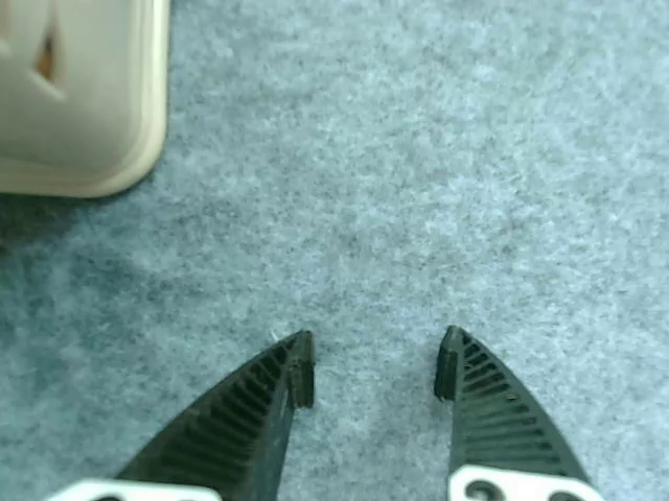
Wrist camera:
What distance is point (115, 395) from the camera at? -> about 121 mm
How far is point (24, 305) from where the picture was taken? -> about 127 mm
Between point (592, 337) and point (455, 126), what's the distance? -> about 75 mm
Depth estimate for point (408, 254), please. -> about 135 mm
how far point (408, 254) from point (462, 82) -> about 55 mm
